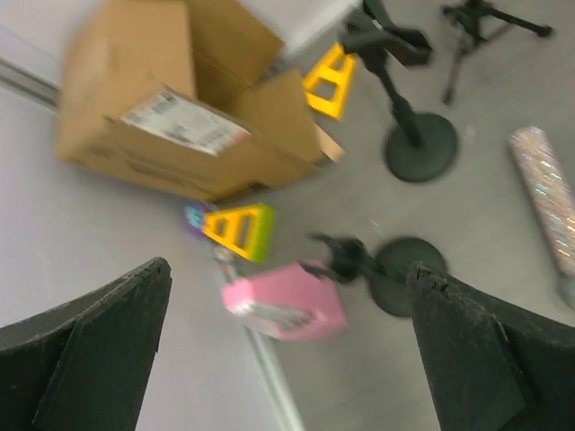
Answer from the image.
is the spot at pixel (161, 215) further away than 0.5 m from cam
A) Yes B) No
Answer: A
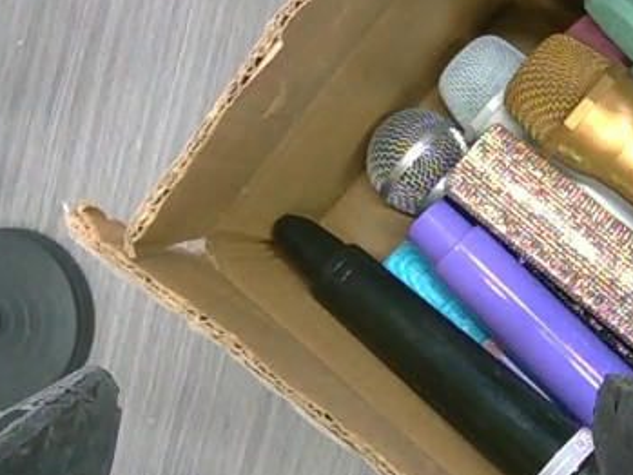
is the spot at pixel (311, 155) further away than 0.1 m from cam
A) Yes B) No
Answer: A
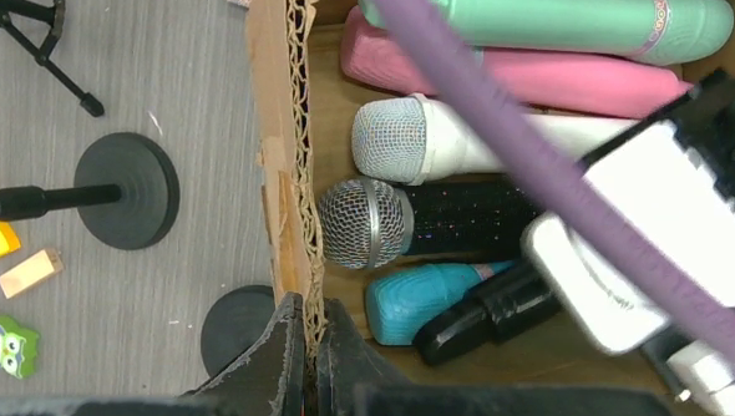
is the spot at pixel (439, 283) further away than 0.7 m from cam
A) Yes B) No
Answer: B
